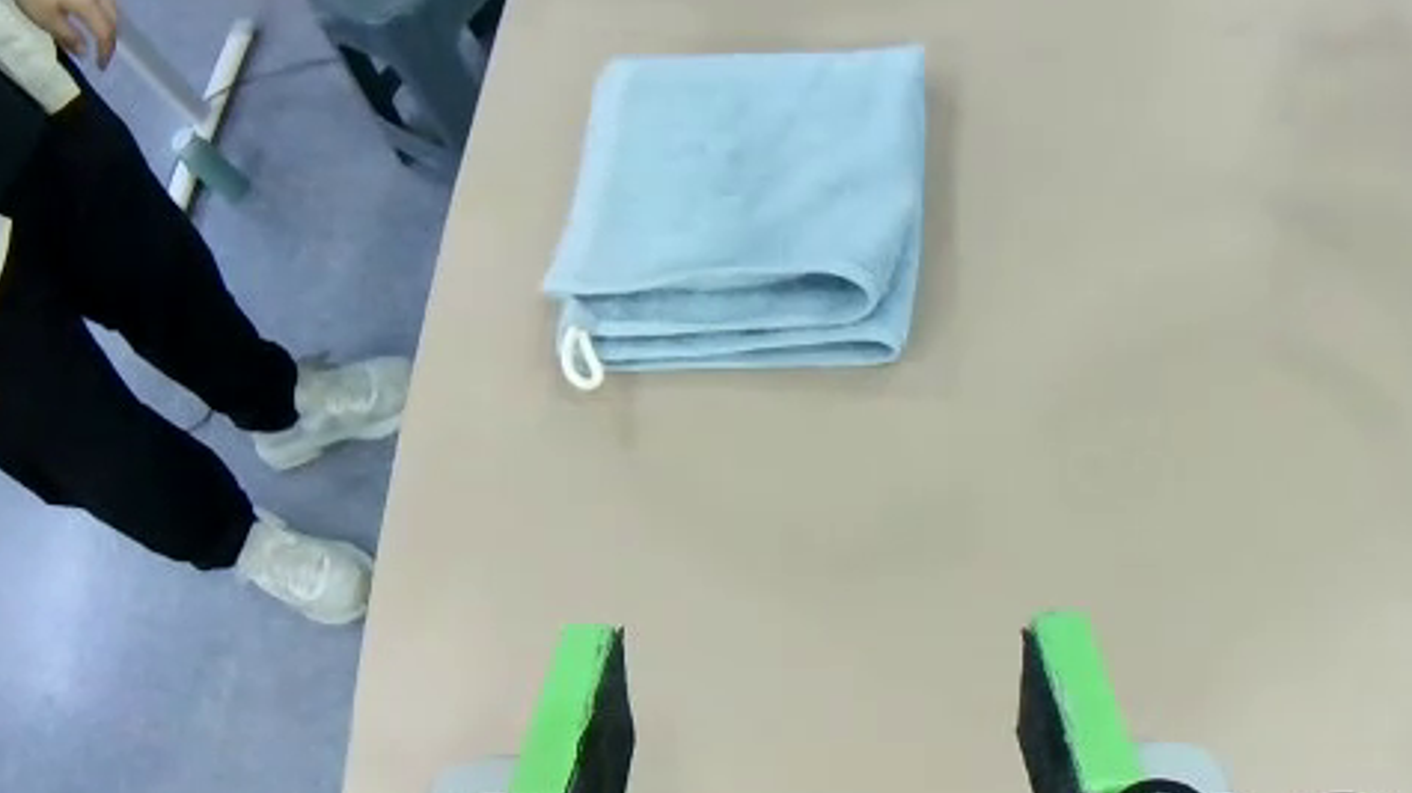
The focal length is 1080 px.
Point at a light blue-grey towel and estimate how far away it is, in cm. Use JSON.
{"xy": [747, 206], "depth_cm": 52.9}
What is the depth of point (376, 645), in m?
0.480
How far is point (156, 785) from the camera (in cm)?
139.0
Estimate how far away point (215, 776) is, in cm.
138.3
